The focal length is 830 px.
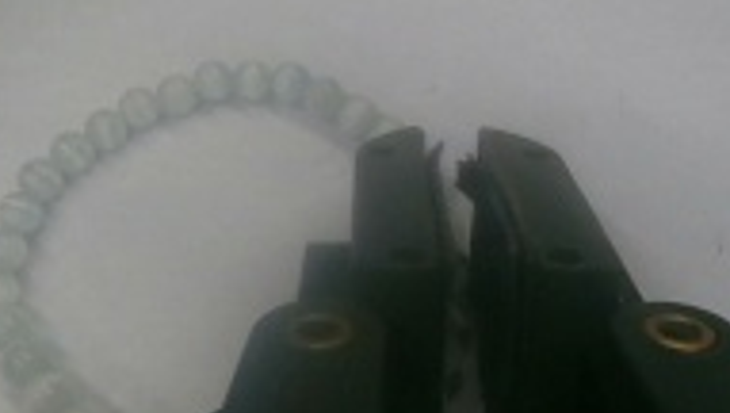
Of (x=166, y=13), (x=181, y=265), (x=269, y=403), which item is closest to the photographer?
(x=269, y=403)

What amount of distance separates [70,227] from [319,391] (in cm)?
6.4

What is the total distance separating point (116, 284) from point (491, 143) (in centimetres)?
5.3

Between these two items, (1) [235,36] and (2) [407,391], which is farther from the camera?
(1) [235,36]

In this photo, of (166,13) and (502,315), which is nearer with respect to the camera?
(502,315)

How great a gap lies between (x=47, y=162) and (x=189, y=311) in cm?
3.3

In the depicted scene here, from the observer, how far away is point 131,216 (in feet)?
0.381

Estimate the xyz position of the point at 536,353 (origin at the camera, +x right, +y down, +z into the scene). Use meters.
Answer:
(0.016, 0.013, 0.076)

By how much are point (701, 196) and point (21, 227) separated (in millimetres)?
95

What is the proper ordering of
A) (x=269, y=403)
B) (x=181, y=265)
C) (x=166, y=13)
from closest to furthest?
1. (x=269, y=403)
2. (x=181, y=265)
3. (x=166, y=13)

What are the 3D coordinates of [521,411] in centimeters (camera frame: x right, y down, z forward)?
(1.5, 1.9, 7.8)

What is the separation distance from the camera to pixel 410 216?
0.086 m

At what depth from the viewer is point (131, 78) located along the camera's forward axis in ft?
0.419

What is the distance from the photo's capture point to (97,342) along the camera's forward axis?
0.107 metres

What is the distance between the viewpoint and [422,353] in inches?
3.07

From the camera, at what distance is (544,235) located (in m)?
0.080

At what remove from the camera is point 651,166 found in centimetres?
11.7

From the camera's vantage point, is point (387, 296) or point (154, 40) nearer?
point (387, 296)

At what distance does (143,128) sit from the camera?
4.84 inches

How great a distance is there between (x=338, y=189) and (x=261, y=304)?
1.9cm

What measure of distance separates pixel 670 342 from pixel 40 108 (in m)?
0.097

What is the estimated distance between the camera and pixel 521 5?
0.433ft

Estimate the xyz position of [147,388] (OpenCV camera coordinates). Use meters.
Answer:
(-0.027, 0.023, 0.104)
